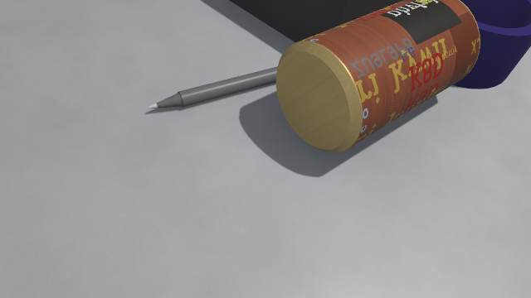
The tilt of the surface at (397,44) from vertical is 69 deg.
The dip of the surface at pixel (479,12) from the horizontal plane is 90 deg.
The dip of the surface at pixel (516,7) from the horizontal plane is 90 deg.
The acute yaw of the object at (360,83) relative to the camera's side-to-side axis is 39 deg.
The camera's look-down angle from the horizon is 50 deg.
